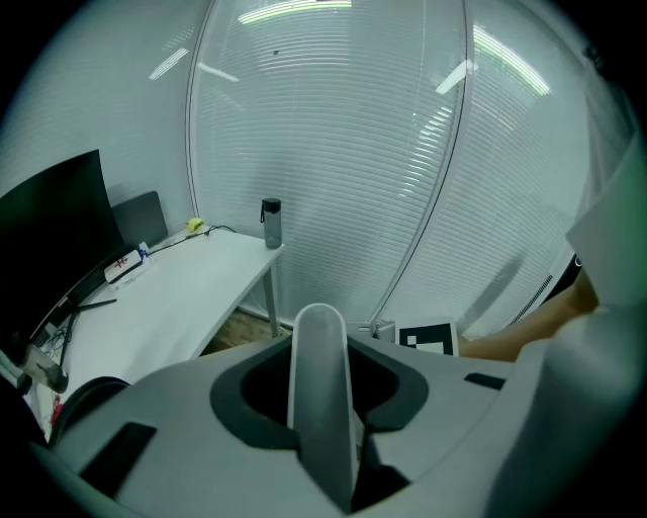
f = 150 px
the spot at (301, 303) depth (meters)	0.951
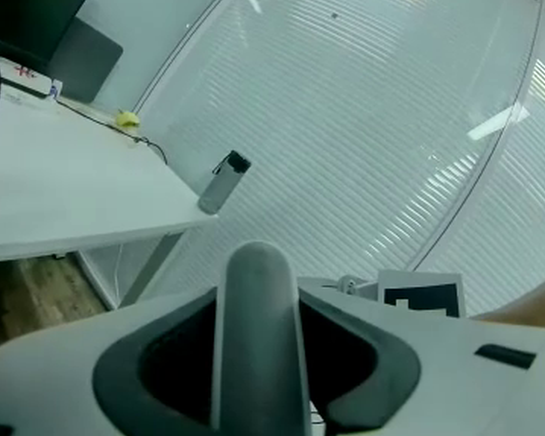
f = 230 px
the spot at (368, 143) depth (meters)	0.642
